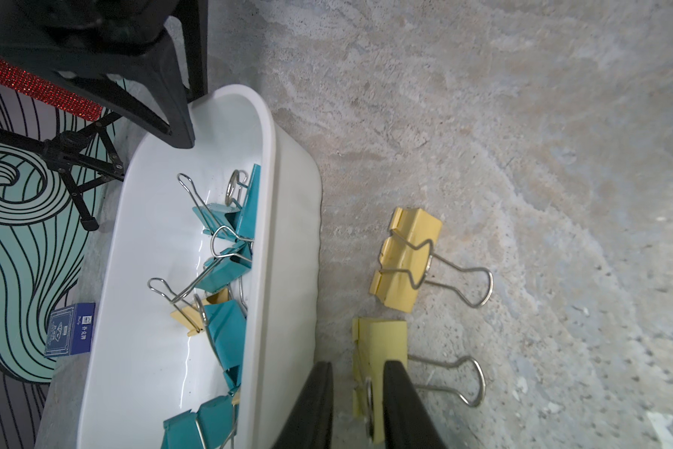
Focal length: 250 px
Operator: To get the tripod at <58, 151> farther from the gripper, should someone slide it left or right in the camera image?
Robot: left
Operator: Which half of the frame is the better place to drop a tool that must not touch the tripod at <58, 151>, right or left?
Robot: right
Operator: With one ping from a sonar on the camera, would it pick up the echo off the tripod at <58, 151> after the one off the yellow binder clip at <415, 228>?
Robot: yes
